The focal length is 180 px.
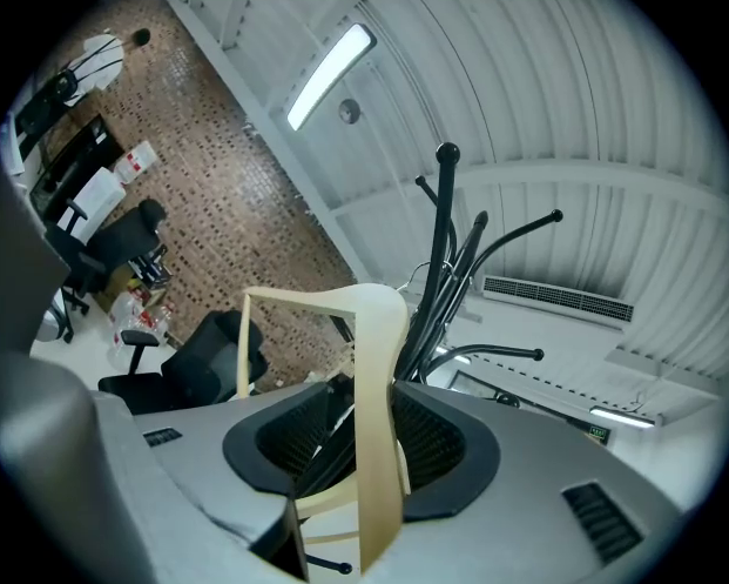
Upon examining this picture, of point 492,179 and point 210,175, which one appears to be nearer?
point 492,179

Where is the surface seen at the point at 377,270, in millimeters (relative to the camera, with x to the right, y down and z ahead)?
(359, -589, 4949)

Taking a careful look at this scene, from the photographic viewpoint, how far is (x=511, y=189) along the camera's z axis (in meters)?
1.587

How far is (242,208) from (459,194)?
358.0cm

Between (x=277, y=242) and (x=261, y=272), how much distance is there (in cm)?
66.5

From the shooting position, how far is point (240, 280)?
2.871m

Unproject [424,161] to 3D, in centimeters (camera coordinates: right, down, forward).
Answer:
(82.3, -174.6, 203.2)

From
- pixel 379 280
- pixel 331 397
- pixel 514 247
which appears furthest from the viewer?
pixel 379 280

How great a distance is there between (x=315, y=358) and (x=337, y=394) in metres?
1.203

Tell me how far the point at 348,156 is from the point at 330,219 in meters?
1.535

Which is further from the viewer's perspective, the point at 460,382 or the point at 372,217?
the point at 460,382

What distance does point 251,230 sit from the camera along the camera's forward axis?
2.878m

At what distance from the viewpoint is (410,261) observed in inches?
149.00

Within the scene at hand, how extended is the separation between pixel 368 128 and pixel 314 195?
195.3 cm

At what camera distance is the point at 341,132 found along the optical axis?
91.43 inches

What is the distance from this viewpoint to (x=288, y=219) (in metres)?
3.319

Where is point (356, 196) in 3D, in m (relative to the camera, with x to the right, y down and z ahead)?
(-0.153, -1.907, 3.327)

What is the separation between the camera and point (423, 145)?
185.5 centimetres

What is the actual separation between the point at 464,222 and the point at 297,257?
3.145 metres

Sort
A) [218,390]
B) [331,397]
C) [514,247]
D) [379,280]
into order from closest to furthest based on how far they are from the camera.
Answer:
[218,390] → [514,247] → [331,397] → [379,280]

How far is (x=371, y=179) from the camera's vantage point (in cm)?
278.6

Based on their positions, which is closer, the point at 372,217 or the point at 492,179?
the point at 492,179

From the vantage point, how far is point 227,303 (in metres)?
2.772
